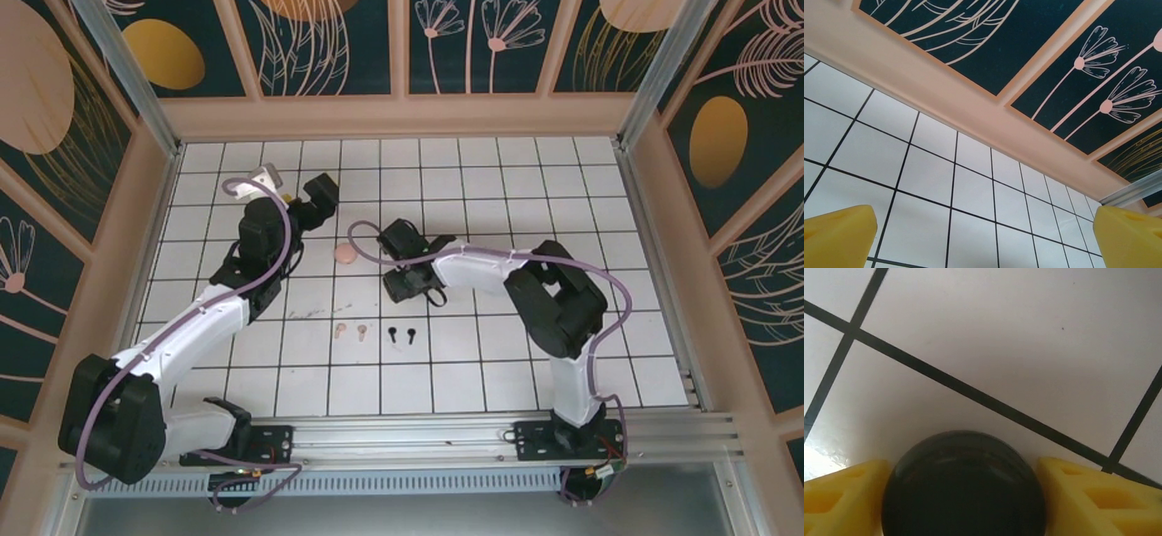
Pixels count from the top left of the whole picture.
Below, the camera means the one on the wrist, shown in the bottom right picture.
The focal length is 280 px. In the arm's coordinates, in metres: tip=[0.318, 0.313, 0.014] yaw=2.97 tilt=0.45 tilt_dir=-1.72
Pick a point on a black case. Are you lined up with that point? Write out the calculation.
Black case: pixel (967, 484)
Going straight down, the gripper lands at: (962, 473)
Error right in the picture ≈ 0.001 m
Error up in the picture ≈ 0.003 m
Picture right, in the arm's axes = (cos(yaw), sin(yaw)) = (cos(2.97), sin(2.97)) = (-0.985, 0.171)
Picture up, in the arm's axes = (-sin(yaw), cos(yaw)) = (-0.171, -0.985)
Move = error right × picture right + error up × picture up = 0.001 × (-0.985, 0.171) + 0.003 × (-0.171, -0.985) = (-0.001, -0.003) m
Goal = tip + move = (0.318, 0.313) + (-0.001, -0.003) = (0.317, 0.310) m
Length of the move = √((-0.001)² + (-0.003)²) = 0.003 m
Lined up (within 0.02 m)? 0.003 < 0.02, so yes
